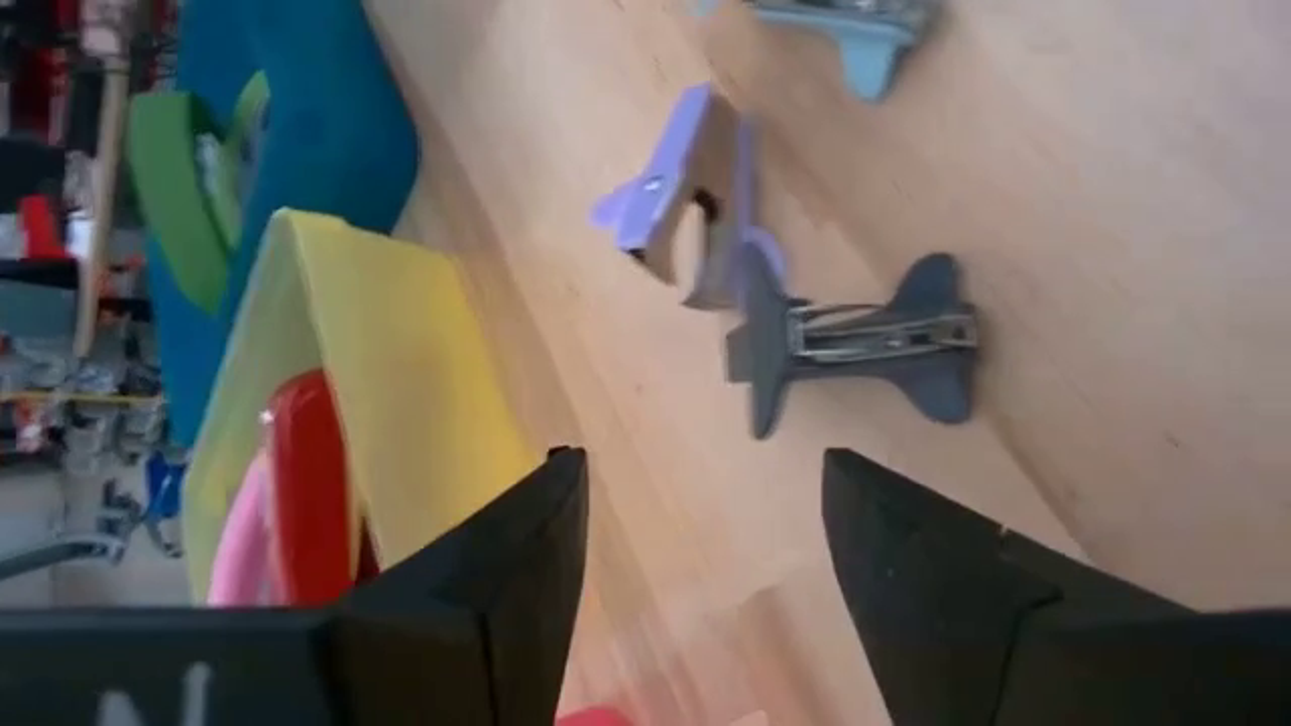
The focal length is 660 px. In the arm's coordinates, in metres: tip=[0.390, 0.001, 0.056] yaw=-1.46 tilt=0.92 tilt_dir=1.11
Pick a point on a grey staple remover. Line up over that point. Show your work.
Grey staple remover: pixel (848, 347)
Spot straight below the gripper: (890, 468)
Error right in the picture: about 0.002 m
Error up in the picture: about 0.026 m
Picture right, in the arm's axes = (cos(yaw), sin(yaw)) = (cos(-1.46), sin(-1.46)) = (0.111, -0.994)
Picture up, in the arm's axes = (-sin(yaw), cos(yaw)) = (0.994, 0.111)
Move = error right * picture right + error up * picture up = 0.002 * (0.111, -0.994) + 0.026 * (0.994, 0.111) = (0.026, 0.001) m
Target = tip + move = (0.390, 0.001) + (0.026, 0.001) = (0.416, 0.002) m
Distance to move = sqrt(0.026^2 + 0.001^2) = 0.026 m
Lined up already (within 0.02 m)? 0.026 >= 0.02, so no
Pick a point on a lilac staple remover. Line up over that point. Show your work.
Lilac staple remover: pixel (676, 186)
Spot straight below the gripper: (890, 468)
Error right in the picture: about -0.029 m
Error up in the picture: about 0.065 m
Picture right, in the arm's axes = (cos(yaw), sin(yaw)) = (cos(-1.46), sin(-1.46)) = (0.111, -0.994)
Picture up, in the arm's axes = (-sin(yaw), cos(yaw)) = (0.994, 0.111)
Move = error right * picture right + error up * picture up = -0.029 * (0.111, -0.994) + 0.065 * (0.994, 0.111) = (0.061, 0.036) m
Target = tip + move = (0.390, 0.001) + (0.061, 0.036) = (0.451, 0.037) m
Distance to move = sqrt(0.061^2 + 0.036^2) = 0.071 m
Lined up already (within 0.02 m)? 0.071 >= 0.02, so no
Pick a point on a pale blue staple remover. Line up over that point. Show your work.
Pale blue staple remover: pixel (858, 31)
Spot straight below the gripper: (890, 468)
Error right in the picture: about 0.004 m
Error up in the picture: about 0.098 m
Picture right, in the arm's axes = (cos(yaw), sin(yaw)) = (cos(-1.46), sin(-1.46)) = (0.111, -0.994)
Picture up, in the arm's axes = (-sin(yaw), cos(yaw)) = (0.994, 0.111)
Move = error right * picture right + error up * picture up = 0.004 * (0.111, -0.994) + 0.098 * (0.994, 0.111) = (0.098, 0.007) m
Target = tip + move = (0.390, 0.001) + (0.098, 0.007) = (0.488, 0.008) m
Distance to move = sqrt(0.098^2 + 0.007^2) = 0.098 m
Lined up already (within 0.02 m)? 0.098 >= 0.02, so no
